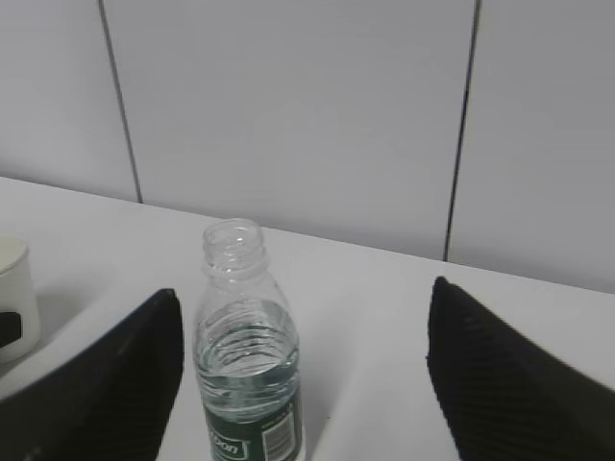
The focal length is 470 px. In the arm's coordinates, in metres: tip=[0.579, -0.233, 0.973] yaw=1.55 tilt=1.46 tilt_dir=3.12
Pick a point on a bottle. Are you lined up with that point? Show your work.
Bottle: pixel (248, 355)
Going straight down, the gripper lands: below the image
Gap right in the image ≈ -0.028 m
Gap up in the image ≈ 0.090 m
Image right, in the arm's axes = (cos(yaw), sin(yaw)) = (cos(1.55), sin(1.55)) = (0.021, 1.000)
Image up, in the arm's axes = (-sin(yaw), cos(yaw)) = (-1.000, 0.021)
Move = gap right × image right + gap up × image up = -0.028 × (0.021, 1.000) + 0.090 × (-1.000, 0.021) = (-0.091, -0.026) m
Target = tip + move = (0.579, -0.233) + (-0.091, -0.026) = (0.488, -0.259) m
Distance to move = √((-0.091)² + (-0.026)²) = 0.095 m
Lined up (within 0.02 m)? 0.095 ≥ 0.02, so no
